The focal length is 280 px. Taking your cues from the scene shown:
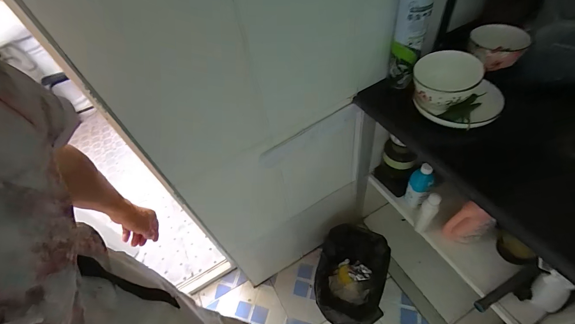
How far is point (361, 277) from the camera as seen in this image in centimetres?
107.6

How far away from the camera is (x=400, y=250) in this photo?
1175 millimetres

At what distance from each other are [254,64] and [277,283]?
98.0 cm

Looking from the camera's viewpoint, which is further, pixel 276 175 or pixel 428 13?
pixel 276 175

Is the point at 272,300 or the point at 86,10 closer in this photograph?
the point at 86,10

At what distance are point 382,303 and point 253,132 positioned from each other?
35.55 inches

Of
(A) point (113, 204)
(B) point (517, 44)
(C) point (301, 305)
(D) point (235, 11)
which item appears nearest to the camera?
(D) point (235, 11)

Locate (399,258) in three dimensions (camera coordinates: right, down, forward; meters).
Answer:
(0.473, 0.407, 1.171)

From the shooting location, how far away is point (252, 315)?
3.746 ft

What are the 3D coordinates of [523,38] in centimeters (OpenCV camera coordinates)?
(54.9, -28.6, 64.1)

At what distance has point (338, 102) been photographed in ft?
2.306

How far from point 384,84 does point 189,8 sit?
19.69 inches

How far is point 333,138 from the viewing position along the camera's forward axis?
0.752m

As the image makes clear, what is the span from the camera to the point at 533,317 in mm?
705

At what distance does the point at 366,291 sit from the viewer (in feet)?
3.396

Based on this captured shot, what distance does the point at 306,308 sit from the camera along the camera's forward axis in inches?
44.15

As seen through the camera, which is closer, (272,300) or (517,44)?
(517,44)

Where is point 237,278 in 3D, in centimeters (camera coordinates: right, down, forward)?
(-22.0, 51.1, 120.8)

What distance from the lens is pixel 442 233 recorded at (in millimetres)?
840

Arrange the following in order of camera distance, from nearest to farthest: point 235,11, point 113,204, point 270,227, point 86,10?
point 235,11
point 86,10
point 113,204
point 270,227

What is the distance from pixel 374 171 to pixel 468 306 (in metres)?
0.600

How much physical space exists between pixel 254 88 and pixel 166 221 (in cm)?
122.6

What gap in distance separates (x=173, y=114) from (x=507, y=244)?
96.7 centimetres
